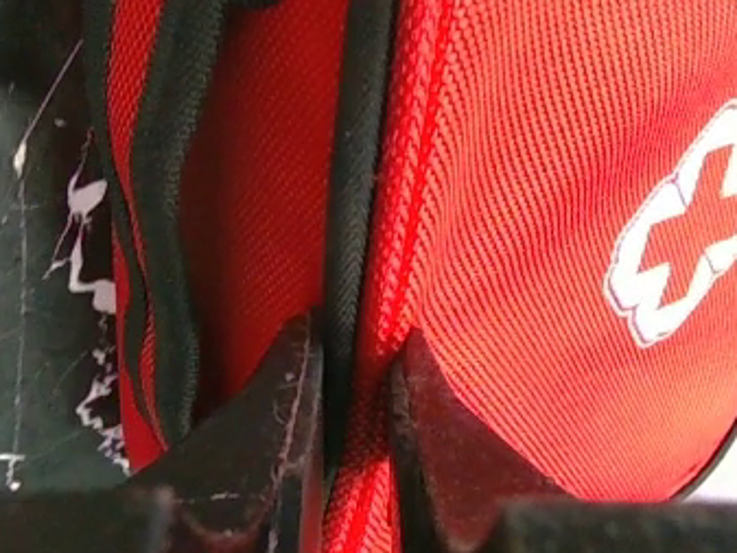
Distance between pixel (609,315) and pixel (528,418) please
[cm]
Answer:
Close to 2.9 cm.
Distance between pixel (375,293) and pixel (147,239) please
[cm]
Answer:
Close to 4.0 cm.
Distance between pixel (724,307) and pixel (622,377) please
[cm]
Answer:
Close to 4.7 cm.
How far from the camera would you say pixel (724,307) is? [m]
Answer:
Somewhere near 0.239 m.
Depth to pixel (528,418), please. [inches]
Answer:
About 7.4 in from the camera.
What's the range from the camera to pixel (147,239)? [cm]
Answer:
Roughly 13.3 cm.
